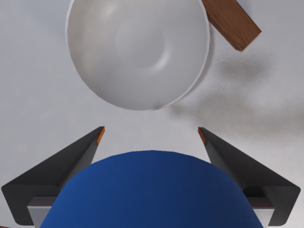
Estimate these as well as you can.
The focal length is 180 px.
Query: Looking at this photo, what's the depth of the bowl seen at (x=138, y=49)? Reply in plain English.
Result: The bowl seen at (x=138, y=49) sits about 0.276 metres away.
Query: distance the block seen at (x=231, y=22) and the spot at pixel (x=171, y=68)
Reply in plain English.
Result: Roughly 0.100 metres in a straight line.
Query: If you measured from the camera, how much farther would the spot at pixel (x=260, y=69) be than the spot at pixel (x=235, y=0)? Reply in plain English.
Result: About 0.063 metres.
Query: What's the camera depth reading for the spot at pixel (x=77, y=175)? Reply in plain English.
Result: The camera is 0.060 metres from the spot at pixel (x=77, y=175).
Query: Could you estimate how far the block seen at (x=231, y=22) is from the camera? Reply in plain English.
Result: The depth is 0.244 metres.
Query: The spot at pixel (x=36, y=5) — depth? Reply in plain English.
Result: That's 0.252 metres.
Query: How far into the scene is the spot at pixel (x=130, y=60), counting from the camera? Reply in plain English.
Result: It's about 0.282 metres away.
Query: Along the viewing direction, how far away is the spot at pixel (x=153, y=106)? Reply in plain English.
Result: Estimated at 0.264 metres.
